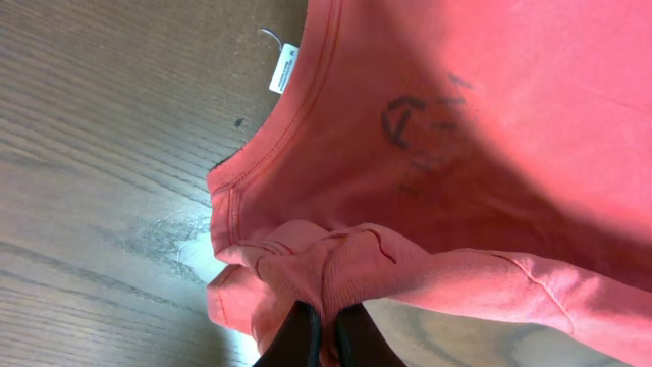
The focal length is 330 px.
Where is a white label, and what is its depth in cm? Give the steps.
Pixel: (290, 51)
Opposite edges: (276, 92), (292, 45)
Apparent size = √((292 - 276)² + (92 - 45)²) = 50 px
Actual size ≈ 3.2 cm
Depth = focal length · actual size / apparent size = 330 · 3.2 / 50 = 21.1 cm
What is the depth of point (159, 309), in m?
0.24
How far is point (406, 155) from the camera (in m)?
0.24
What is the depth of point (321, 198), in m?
0.24
